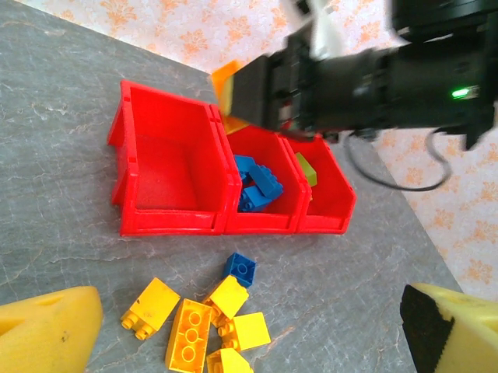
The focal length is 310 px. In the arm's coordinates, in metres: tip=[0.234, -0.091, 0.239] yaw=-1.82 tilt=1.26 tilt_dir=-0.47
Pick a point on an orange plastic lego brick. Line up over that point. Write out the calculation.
Orange plastic lego brick: pixel (187, 345)
Where the gripper would land: below the image
Error right in the image ≈ 0.069 m
Error up in the image ≈ 0.045 m
Image right, in the arm's axes = (cos(yaw), sin(yaw)) = (cos(-1.82), sin(-1.82)) = (-0.247, -0.969)
Image up, in the arm's axes = (-sin(yaw), cos(yaw)) = (0.969, -0.247)
Move = error right × image right + error up × image up = 0.069 × (-0.247, -0.969) + 0.045 × (0.969, -0.247) = (0.027, -0.078) m
Target = tip + move = (0.234, -0.091) + (0.027, -0.078) = (0.261, -0.169) m
Length of the move = √(0.027² + (-0.078)²) = 0.083 m
Already lined up (within 0.02 m)? 0.083 ≥ 0.02, so no
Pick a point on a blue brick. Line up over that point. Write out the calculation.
Blue brick: pixel (239, 266)
Where the gripper would land: below the image
Error right in the image ≈ 0.122 m
Error up in the image ≈ 0.141 m
Image right, in the arm's axes = (cos(yaw), sin(yaw)) = (cos(-1.82), sin(-1.82)) = (-0.247, -0.969)
Image up, in the arm's axes = (-sin(yaw), cos(yaw)) = (0.969, -0.247)
Move = error right × image right + error up × image up = 0.122 × (-0.247, -0.969) + 0.141 × (0.969, -0.247) = (0.106, -0.153) m
Target = tip + move = (0.234, -0.091) + (0.106, -0.153) = (0.340, -0.244) m
Length of the move = √(0.106² + (-0.153)²) = 0.186 m
Already lined up (within 0.02 m)? 0.186 ≥ 0.02, so no
